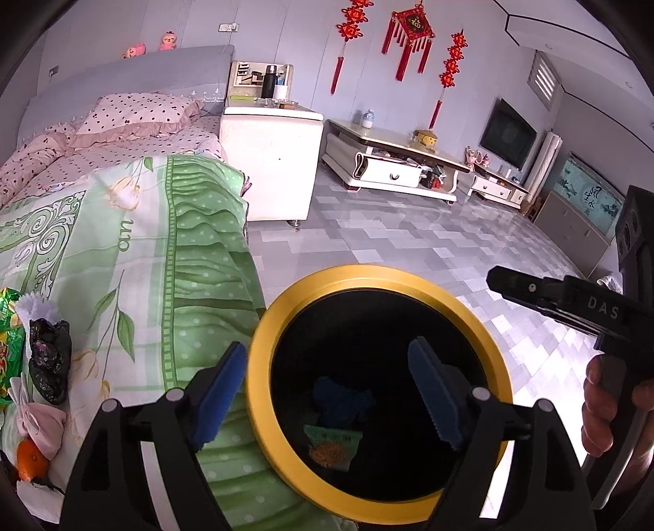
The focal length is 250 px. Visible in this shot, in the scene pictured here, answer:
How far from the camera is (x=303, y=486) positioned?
0.396ft

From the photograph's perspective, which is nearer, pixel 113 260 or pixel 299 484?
pixel 299 484

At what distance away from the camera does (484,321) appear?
1.121 meters

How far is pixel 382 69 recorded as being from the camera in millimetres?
1717

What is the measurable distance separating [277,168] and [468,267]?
1.311m

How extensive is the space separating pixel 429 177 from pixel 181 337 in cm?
242.9

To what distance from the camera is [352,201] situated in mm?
1751

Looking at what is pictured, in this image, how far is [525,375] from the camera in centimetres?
89.2

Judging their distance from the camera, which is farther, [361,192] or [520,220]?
[520,220]

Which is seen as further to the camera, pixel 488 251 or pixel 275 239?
pixel 488 251

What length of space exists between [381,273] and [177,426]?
27.5cm

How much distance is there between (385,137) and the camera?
184.5cm

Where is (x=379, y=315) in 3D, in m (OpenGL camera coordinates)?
(0.065, -0.046, -0.307)

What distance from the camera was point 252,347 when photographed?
18.9 centimetres

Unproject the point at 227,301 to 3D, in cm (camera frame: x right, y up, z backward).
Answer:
(-11.3, -2.6, -26.9)

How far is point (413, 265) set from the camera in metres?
1.326
